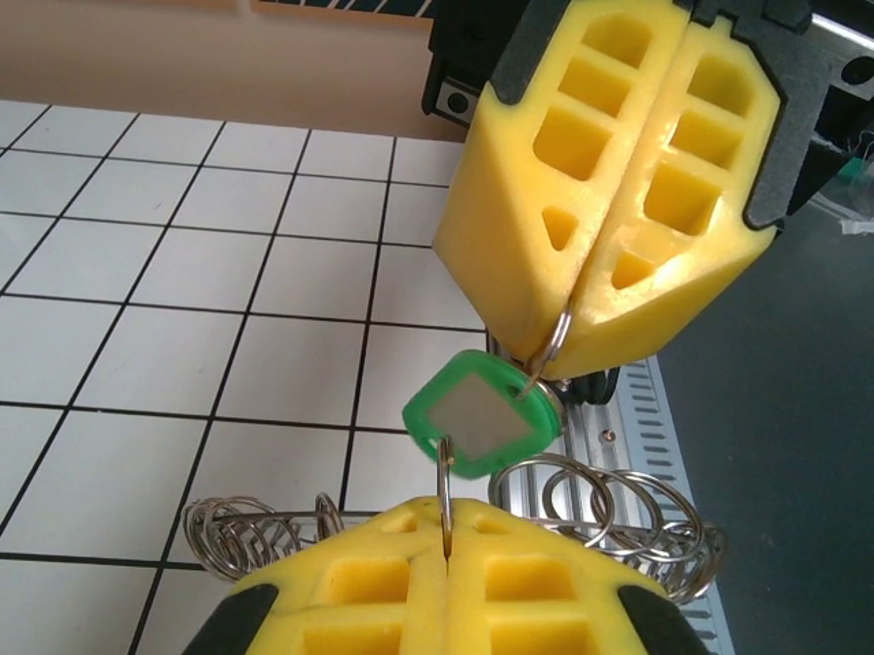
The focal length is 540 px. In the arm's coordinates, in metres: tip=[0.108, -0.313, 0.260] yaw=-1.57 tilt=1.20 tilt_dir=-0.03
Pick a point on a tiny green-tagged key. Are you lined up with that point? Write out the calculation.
Tiny green-tagged key: pixel (471, 403)
Spot straight below the gripper: below the image
Offset right in the image ≈ 0.003 m
Offset up in the image ≈ 0.014 m
Image right, in the arm's axes = (cos(yaw), sin(yaw)) = (cos(-1.57), sin(-1.57)) = (0.001, -1.000)
Image up, in the arm's axes = (-sin(yaw), cos(yaw)) = (1.000, 0.001)
Move = offset right × image right + offset up × image up = 0.003 × (0.001, -1.000) + 0.014 × (1.000, 0.001) = (0.014, -0.003) m
New position = tip + move = (0.108, -0.313) + (0.014, -0.003) = (0.122, -0.316) m
Length of the move = √(0.014² + (-0.003)²) = 0.014 m
Lined up (within 0.02 m)? 0.014 < 0.02, so yes
